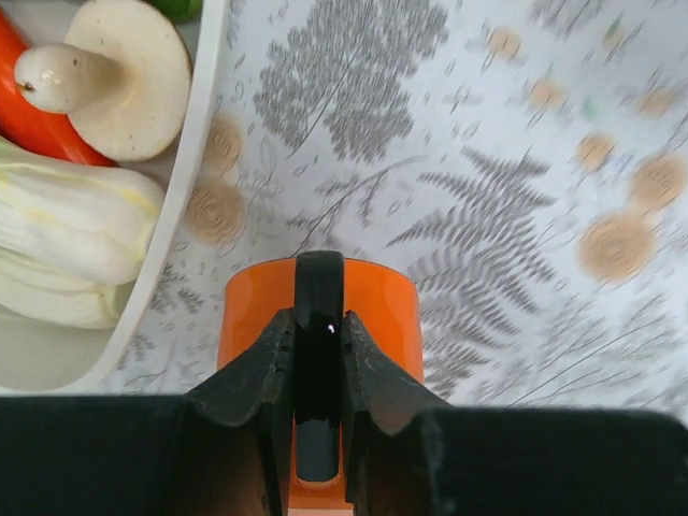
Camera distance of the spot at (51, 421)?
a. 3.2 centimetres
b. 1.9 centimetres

a. 3.2 centimetres

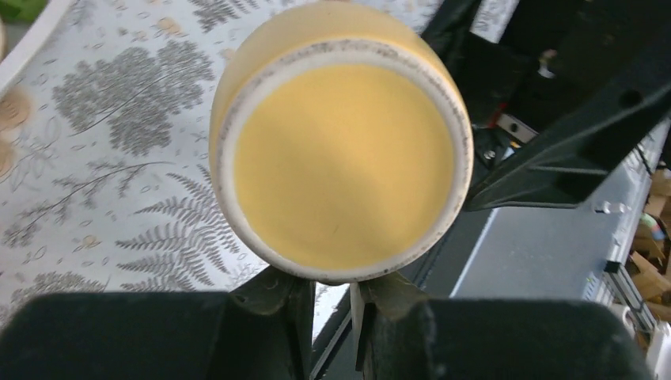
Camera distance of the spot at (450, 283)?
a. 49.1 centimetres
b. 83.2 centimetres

a. 49.1 centimetres

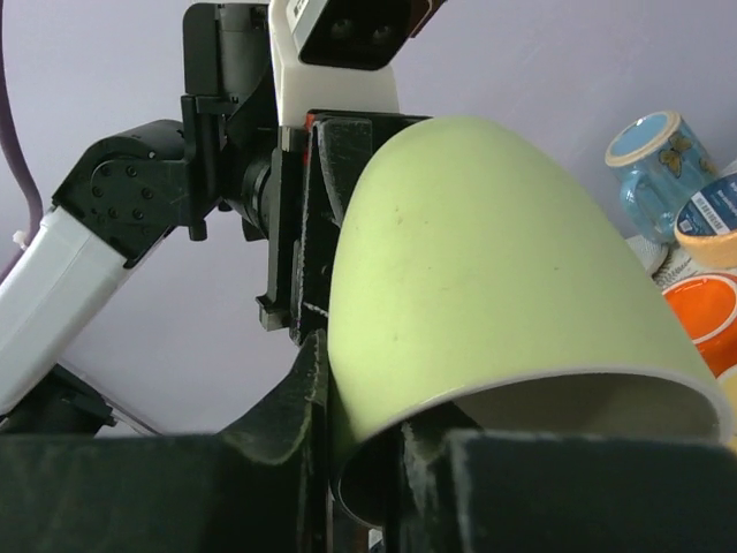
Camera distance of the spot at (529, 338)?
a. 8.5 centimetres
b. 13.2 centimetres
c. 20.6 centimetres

a. 8.5 centimetres

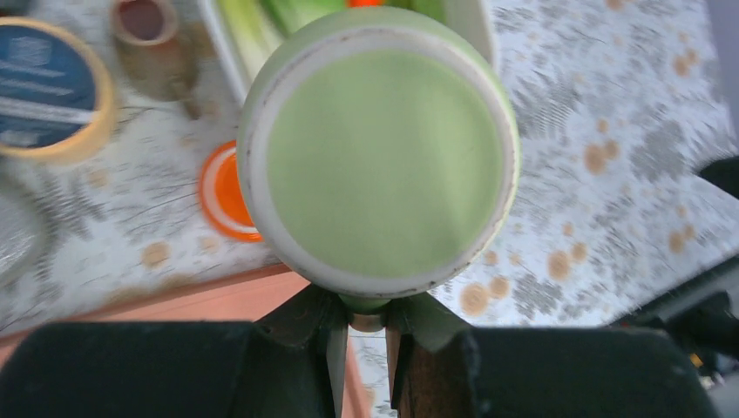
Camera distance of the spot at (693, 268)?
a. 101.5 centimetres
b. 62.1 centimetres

b. 62.1 centimetres

